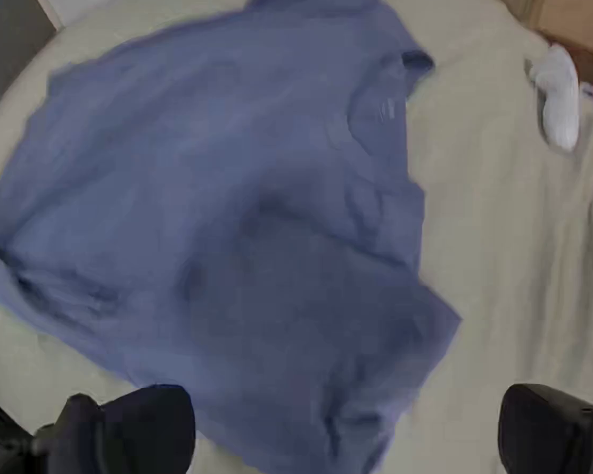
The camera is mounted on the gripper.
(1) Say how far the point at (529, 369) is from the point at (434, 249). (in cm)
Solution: Around 10.8 centimeters.
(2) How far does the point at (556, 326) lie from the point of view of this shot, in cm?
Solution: Around 15.0 centimeters.
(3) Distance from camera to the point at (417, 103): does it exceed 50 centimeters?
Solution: Nope.
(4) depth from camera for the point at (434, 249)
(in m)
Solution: Around 0.190 meters.
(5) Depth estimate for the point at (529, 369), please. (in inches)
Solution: Around 5.7 inches.
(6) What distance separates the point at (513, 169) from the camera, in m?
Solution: Around 0.204 meters.
